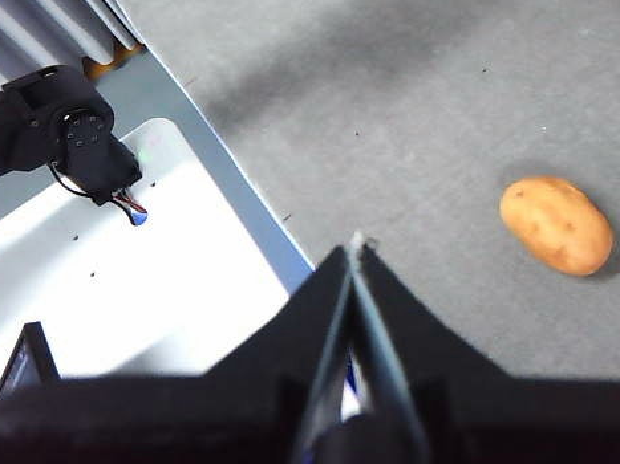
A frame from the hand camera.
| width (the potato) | 2 inches. |
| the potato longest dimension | 4 inches. |
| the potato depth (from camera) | 18 inches. |
